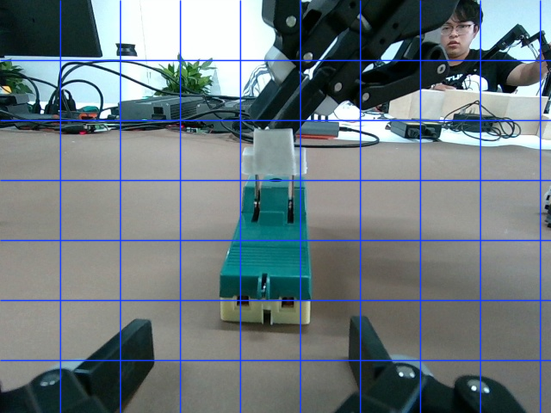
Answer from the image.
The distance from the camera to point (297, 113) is 21cm.
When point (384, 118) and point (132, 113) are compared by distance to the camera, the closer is point (132, 113).
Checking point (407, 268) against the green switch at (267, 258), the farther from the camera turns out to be point (407, 268).
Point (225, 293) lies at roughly 16cm from the camera.
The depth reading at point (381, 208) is 32cm.
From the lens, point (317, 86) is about 21cm away.
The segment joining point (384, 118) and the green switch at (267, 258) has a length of 99cm.
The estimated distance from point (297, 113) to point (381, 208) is 15cm.
